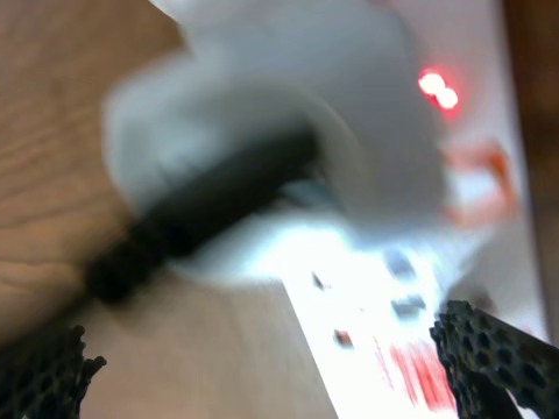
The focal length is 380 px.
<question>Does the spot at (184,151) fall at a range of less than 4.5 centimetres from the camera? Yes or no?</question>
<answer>no</answer>
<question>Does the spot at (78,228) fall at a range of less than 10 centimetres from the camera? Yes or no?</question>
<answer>no</answer>
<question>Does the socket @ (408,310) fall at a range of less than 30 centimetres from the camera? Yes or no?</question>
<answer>yes</answer>
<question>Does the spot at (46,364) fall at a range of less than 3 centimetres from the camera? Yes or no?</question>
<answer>no</answer>
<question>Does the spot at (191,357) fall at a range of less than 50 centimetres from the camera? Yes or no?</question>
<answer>yes</answer>
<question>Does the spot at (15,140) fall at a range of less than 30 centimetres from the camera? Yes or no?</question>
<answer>yes</answer>
